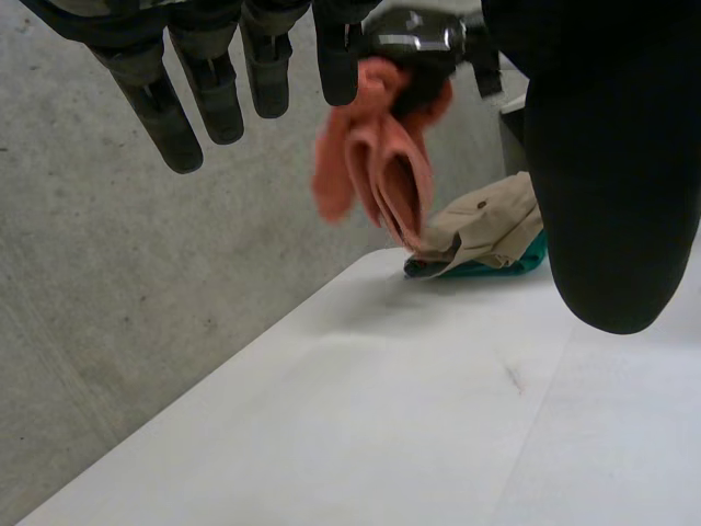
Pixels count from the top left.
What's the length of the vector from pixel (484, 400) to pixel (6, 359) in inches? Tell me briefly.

22.8 in or so.

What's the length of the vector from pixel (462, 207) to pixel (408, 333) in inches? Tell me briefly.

10.0 in or so.

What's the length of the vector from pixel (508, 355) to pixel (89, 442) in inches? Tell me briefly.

22.6 in or so.

